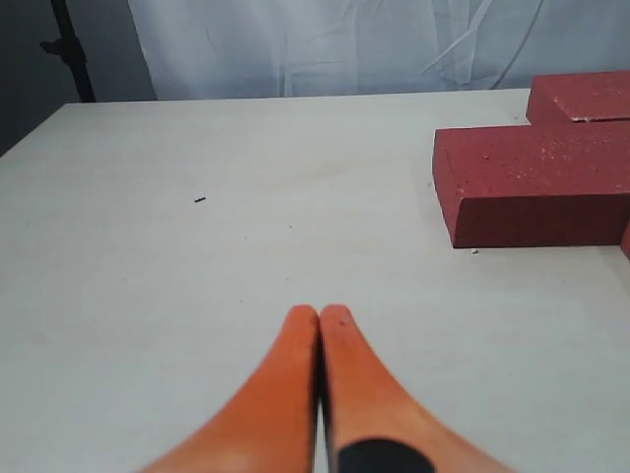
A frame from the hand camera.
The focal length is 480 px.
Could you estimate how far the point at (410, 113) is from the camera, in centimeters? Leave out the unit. 60.8
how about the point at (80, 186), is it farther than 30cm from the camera yes
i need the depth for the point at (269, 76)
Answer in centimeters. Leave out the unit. 71.8
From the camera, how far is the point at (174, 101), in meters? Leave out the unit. 0.689
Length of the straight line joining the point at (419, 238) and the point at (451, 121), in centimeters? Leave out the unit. 23.1
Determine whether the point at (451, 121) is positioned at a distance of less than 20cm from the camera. no
